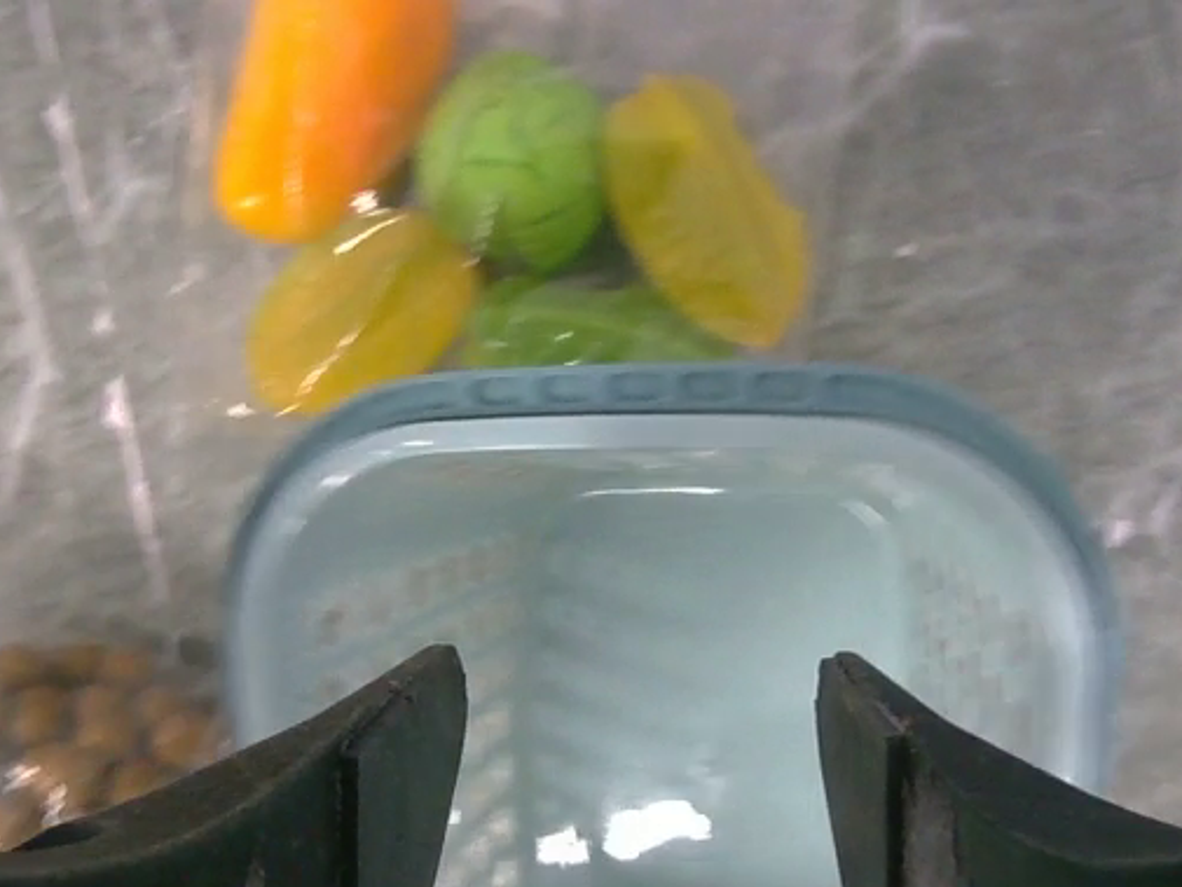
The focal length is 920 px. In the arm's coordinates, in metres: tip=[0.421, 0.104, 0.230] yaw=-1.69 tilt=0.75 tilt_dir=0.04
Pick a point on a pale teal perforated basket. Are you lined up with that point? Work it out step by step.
Pale teal perforated basket: at (644, 548)
Spot straight below the gripper: (752, 520)
Offset right in the image ≈ -0.044 m
Offset up in the image ≈ -0.012 m
Image right, in the arm's axes = (cos(yaw), sin(yaw)) = (cos(-1.69), sin(-1.69)) = (-0.119, -0.993)
Image up, in the arm's axes = (-sin(yaw), cos(yaw)) = (0.993, -0.119)
Move = offset right × image right + offset up × image up = -0.044 × (-0.119, -0.993) + (-0.012) × (0.993, -0.119) = (-0.007, 0.045) m
Target = tip + move = (0.421, 0.104) + (-0.007, 0.045) = (0.414, 0.149) m
Distance to move = √((-0.007)² + 0.045²) = 0.046 m
Lined up (within 0.02 m)? 0.046 ≥ 0.02, so no
